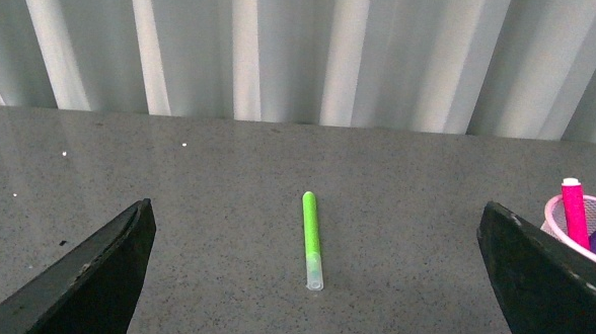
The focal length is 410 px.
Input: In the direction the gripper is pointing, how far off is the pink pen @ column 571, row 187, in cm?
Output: 21.3 centimetres
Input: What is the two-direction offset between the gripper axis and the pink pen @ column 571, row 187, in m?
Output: Right by 0.260 metres, down by 0.157 metres
